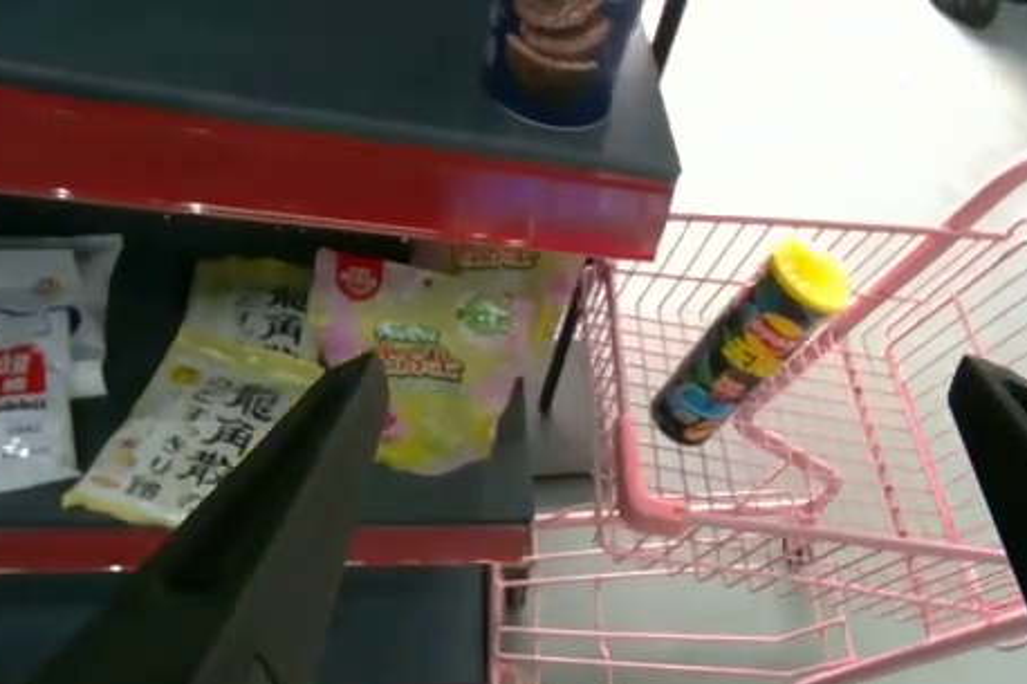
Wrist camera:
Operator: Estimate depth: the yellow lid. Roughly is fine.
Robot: 0.53 m
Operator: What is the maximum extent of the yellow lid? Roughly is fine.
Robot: 0.07 m
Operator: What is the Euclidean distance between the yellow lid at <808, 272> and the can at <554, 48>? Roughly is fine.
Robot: 0.27 m
